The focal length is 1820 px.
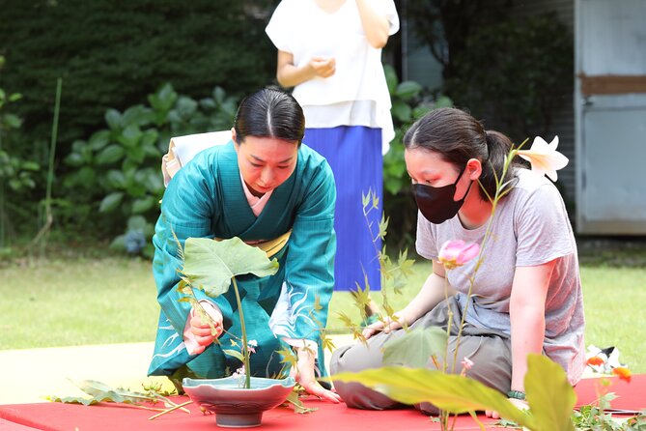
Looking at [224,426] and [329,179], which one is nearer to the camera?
[224,426]

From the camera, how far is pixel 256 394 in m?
4.03

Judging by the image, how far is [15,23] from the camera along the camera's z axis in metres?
14.1

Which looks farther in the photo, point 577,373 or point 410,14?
point 410,14

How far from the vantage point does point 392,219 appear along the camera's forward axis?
48.6ft

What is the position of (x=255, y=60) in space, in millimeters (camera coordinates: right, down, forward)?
(-542, -1243, 14587)

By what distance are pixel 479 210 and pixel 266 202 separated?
720mm

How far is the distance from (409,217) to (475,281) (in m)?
9.75

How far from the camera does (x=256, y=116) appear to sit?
4.53m

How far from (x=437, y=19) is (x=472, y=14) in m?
0.35

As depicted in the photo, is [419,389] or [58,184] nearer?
[419,389]

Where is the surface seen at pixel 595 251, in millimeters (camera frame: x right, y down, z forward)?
(2162, 288, 14439)

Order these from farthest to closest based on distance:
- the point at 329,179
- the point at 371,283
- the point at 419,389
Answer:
the point at 371,283 > the point at 329,179 > the point at 419,389

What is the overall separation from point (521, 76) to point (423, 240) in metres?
11.6

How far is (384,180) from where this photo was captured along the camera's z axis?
12.7 m

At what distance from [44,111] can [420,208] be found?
10331mm

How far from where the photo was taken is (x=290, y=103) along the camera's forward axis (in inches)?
181

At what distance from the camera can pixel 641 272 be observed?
11.6m

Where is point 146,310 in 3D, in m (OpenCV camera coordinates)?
(-0.88, 0.47, 9.07)

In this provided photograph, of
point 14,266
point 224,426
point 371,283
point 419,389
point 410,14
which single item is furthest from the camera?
point 410,14

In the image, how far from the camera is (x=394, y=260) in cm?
1304

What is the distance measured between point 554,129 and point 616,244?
221 centimetres

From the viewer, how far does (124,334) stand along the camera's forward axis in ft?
25.7
